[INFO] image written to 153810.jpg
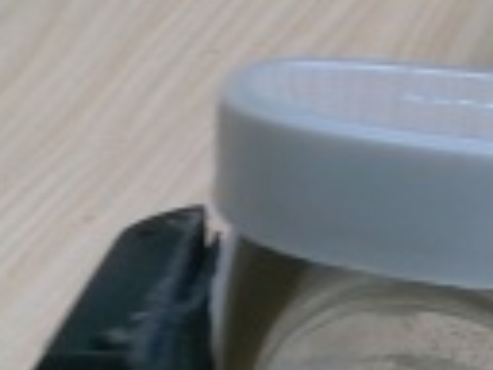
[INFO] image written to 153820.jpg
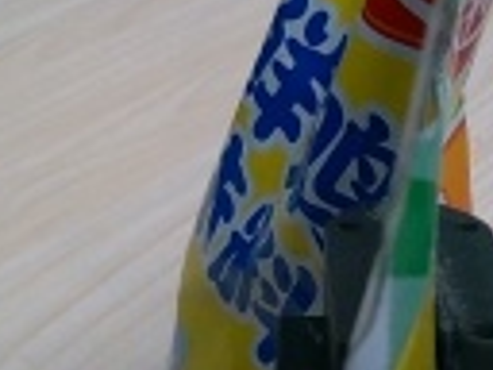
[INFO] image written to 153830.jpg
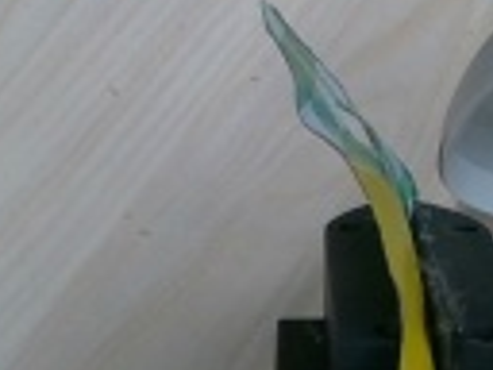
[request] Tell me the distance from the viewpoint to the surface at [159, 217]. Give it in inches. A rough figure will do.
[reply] 11in
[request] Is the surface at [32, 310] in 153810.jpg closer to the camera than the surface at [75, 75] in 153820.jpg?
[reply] yes
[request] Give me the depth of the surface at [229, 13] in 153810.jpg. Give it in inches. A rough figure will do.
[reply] 14in
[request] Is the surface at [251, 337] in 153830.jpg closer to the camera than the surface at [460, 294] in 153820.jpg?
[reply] no
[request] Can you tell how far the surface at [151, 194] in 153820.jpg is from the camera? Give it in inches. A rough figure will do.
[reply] 13in
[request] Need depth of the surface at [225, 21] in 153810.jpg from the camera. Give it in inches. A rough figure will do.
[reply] 14in
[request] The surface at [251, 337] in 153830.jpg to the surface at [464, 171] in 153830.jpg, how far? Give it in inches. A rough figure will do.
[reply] 5in
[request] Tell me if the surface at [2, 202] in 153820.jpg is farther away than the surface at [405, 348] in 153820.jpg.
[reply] yes
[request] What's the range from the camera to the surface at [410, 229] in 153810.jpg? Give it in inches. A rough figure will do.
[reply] 3in
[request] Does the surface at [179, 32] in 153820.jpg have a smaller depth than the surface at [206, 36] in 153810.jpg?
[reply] no
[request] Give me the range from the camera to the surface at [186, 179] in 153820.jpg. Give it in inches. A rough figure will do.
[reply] 13in
